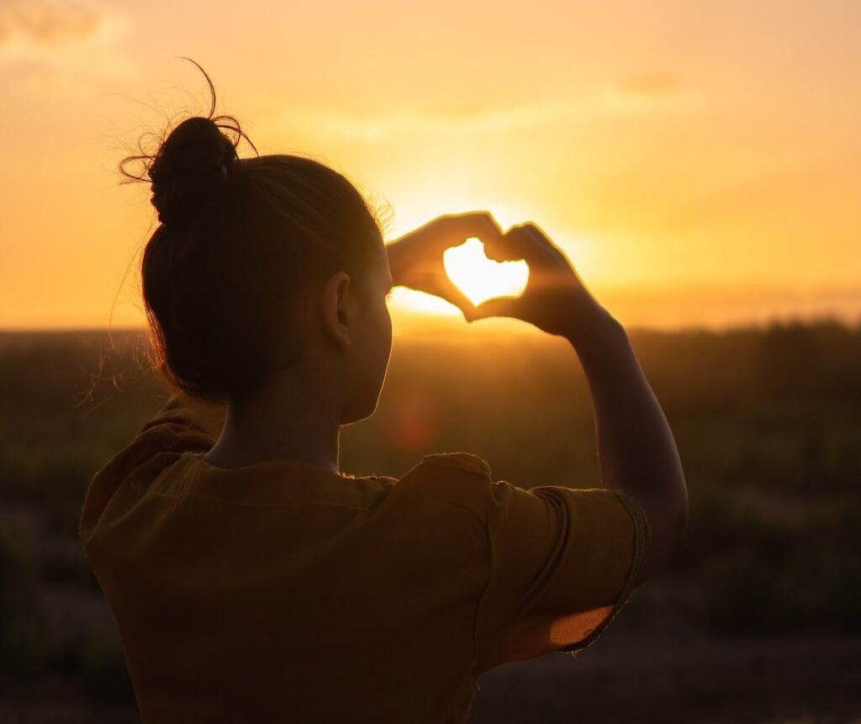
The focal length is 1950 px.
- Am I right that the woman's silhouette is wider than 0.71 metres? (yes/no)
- No.
